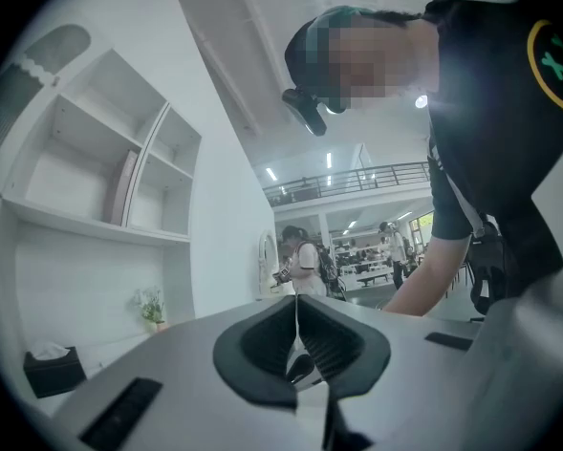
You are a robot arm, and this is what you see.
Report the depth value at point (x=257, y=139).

It's about 3.88 meters away.

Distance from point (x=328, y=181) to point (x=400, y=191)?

Looks like 2.31 meters.

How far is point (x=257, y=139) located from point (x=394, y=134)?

Straight line: 4.15 meters.

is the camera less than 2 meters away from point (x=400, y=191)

nope

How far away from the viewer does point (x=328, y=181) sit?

I'd say 4.32 meters.

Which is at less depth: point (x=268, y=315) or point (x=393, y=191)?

It's point (x=268, y=315).

